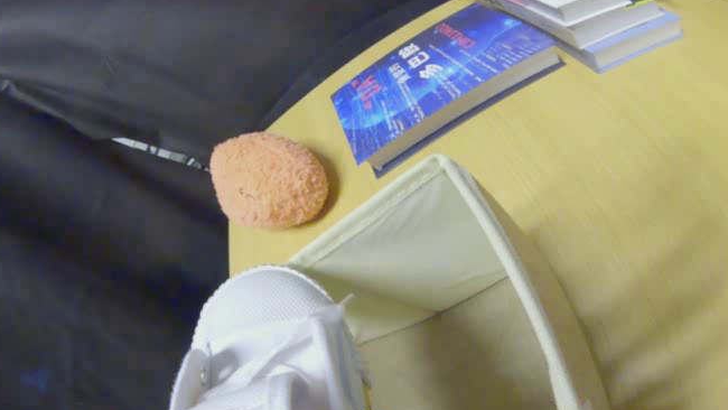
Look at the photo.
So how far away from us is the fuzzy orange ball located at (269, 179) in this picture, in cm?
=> roughly 44.2 centimeters
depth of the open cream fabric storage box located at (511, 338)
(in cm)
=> roughly 25.2 centimeters
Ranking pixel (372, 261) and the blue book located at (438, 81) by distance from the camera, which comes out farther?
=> the blue book located at (438, 81)
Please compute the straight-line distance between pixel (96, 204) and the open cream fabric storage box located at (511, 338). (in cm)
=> roughly 72.6 centimeters
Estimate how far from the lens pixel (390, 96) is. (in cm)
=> roughly 43.8 centimeters
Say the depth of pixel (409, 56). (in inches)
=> roughly 18.1 inches
